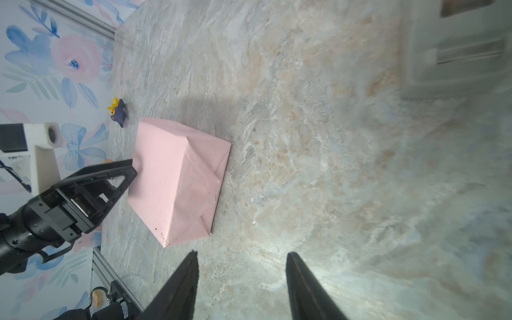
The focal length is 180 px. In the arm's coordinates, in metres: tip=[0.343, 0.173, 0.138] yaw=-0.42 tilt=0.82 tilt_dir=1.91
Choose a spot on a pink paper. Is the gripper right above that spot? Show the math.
Pink paper: pixel (180, 157)
Where the gripper would land: (314, 219)
Gap right in the image ≈ -0.135 m
Gap up in the image ≈ 0.066 m
Image right, in the arm's axes = (cos(yaw), sin(yaw)) = (cos(-0.42), sin(-0.42)) = (0.913, -0.408)
Image up, in the arm's axes = (-sin(yaw), cos(yaw)) = (0.408, 0.913)
Move = gap right * image right + gap up * image up = -0.135 * (0.913, -0.408) + 0.066 * (0.408, 0.913) = (-0.096, 0.115) m
New position = tip + move = (0.343, 0.173) + (-0.096, 0.115) = (0.247, 0.288) m
Distance to move = sqrt((-0.096)^2 + 0.115^2) = 0.150 m
Lined up (within 0.02 m)? 0.150 >= 0.02, so no
